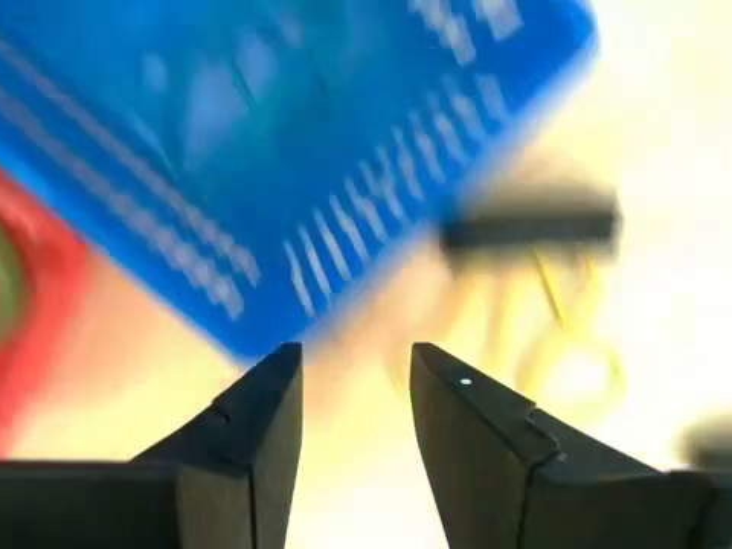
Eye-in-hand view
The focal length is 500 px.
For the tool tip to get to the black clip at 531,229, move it 64 millimeters right, 15 millimeters up and 65 millimeters forward.
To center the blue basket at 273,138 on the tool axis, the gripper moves 22 millimeters left and 44 millimeters up.
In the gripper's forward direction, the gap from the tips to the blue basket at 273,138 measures 72 millimeters.
